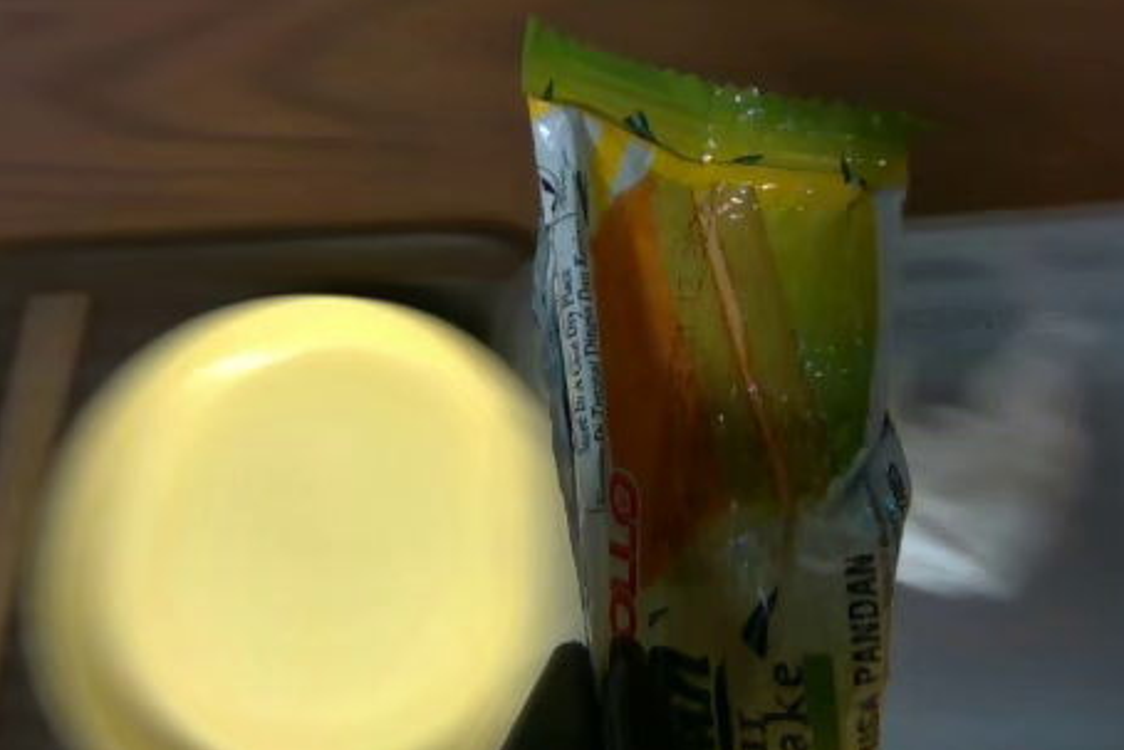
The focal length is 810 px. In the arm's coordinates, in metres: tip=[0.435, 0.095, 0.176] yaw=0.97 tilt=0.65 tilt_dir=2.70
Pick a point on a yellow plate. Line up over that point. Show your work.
Yellow plate: at (305, 587)
Spot straight below the gripper: (645, 632)
Gap right in the image: about -0.120 m
Gap up in the image: about 0.012 m
Image right, in the arm's axes = (cos(yaw), sin(yaw)) = (cos(0.97), sin(0.97)) = (0.565, 0.825)
Image up, in the arm's axes = (-sin(yaw), cos(yaw)) = (-0.825, 0.565)
Move = gap right * image right + gap up * image up = -0.120 * (0.565, 0.825) + 0.012 * (-0.825, 0.565) = (-0.078, -0.092) m
New position = tip + move = (0.435, 0.095) + (-0.078, -0.092) = (0.357, 0.003) m
Distance to move = sqrt((-0.078)^2 + (-0.092)^2) = 0.121 m
Lined up before the move (within 0.02 m)? 0.121 >= 0.02, so no
